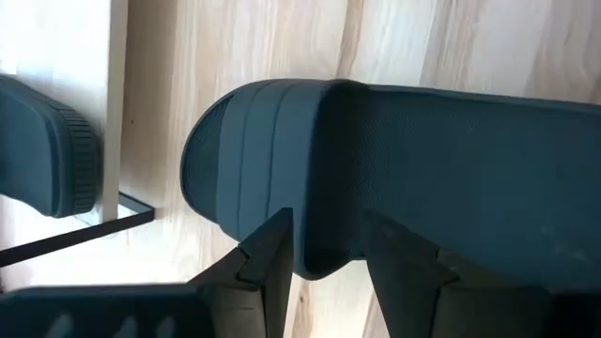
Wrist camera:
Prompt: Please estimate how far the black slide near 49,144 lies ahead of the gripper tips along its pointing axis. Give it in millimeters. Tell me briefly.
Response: 87 mm along the approach axis.

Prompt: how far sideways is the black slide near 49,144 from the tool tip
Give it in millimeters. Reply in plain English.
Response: 171 mm left to line up with the black slide near 49,144.

